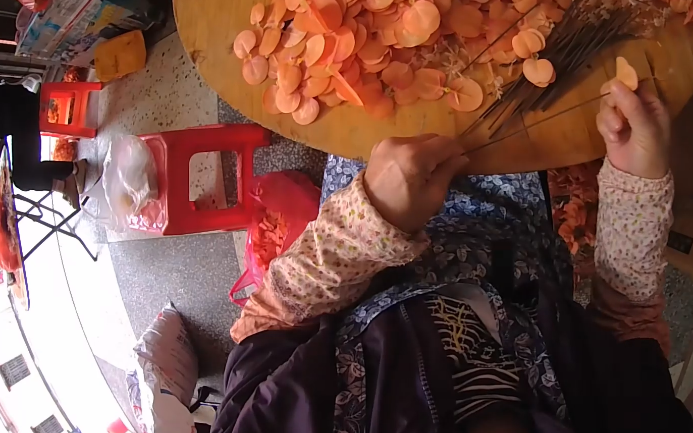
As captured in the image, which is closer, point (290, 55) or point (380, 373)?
point (380, 373)

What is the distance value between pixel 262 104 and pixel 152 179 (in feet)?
1.82

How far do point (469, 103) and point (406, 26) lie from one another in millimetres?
99

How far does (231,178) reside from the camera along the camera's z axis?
1198mm

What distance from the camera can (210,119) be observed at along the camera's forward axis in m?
1.20

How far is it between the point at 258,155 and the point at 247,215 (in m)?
0.27

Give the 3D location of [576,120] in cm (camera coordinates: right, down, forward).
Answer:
(23.2, -9.9, 24.1)

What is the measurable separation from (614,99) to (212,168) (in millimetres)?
1329

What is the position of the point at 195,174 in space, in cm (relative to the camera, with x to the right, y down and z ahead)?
(-67.9, -17.8, 125.4)

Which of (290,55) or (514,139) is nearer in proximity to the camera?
(514,139)

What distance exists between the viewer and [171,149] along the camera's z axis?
2.375 feet

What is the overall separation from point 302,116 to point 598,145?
32.3 cm

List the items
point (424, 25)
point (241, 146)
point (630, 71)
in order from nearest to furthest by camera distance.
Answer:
point (630, 71) → point (424, 25) → point (241, 146)

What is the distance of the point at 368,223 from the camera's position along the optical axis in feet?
0.75

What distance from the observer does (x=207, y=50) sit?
0.35m

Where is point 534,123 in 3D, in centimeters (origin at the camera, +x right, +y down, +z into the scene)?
(18.5, -9.4, 25.7)

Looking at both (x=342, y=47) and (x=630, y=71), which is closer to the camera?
(x=630, y=71)

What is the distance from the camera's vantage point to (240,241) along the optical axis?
1.24m

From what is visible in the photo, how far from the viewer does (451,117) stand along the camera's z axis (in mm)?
281

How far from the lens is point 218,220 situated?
94.1 centimetres

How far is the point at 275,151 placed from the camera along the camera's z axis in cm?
114.1

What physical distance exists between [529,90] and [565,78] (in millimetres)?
48

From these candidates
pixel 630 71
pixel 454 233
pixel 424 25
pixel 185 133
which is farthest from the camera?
pixel 185 133
